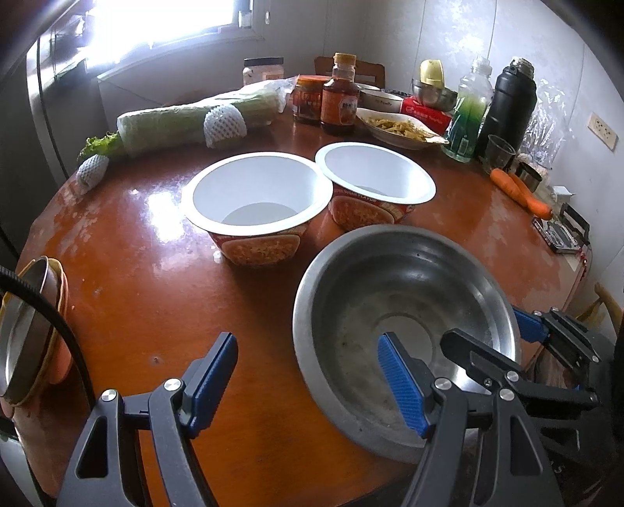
Determine whether the surface at (211, 291) or the surface at (334, 78) is closer to the camera.
The surface at (211, 291) is the nearer one.

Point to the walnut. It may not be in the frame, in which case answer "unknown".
unknown

At which pixel can you see the wrapped greens, and how far away, in cm? It may not be in the frame, in which case answer "unknown".
(195, 121), 28.3 cm

Q: distance between the surface at (295, 229) and the bottles at pixel (339, 101)? It may not be in the frame, in which case answer "unknown".
Approximately 30.1 cm.

Locate the table and estimate the distance from the camera (cm). It may not be in the frame, in which case answer "unknown".
(129, 296), 15.5 cm

Does the surface at (507, 311) fall at a range of less than 30 cm from the camera? Answer yes or no.
Yes.

